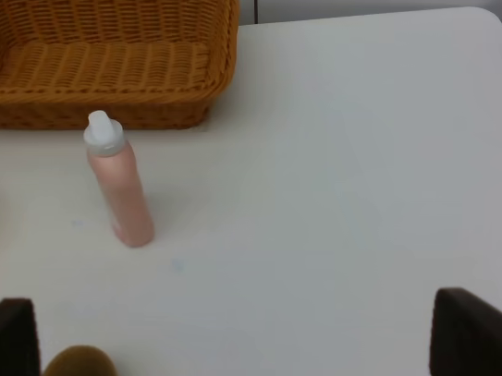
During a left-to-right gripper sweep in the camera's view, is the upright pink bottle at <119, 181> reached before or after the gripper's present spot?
before
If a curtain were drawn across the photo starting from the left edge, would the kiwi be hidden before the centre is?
yes
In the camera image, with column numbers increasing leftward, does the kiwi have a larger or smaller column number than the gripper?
larger
